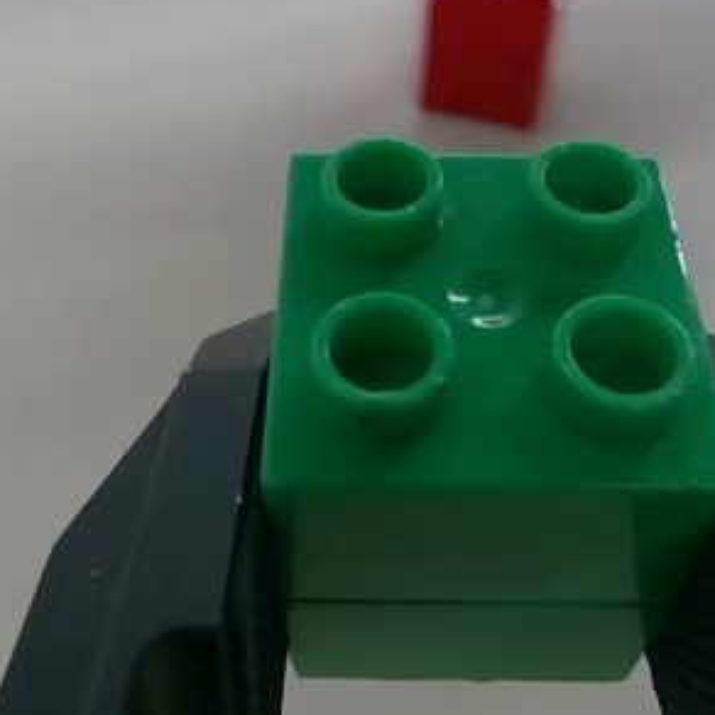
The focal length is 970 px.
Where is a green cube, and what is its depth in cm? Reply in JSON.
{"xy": [500, 432], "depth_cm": 6.8}
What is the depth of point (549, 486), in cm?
6.6
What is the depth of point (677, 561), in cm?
7.3
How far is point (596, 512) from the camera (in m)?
0.07
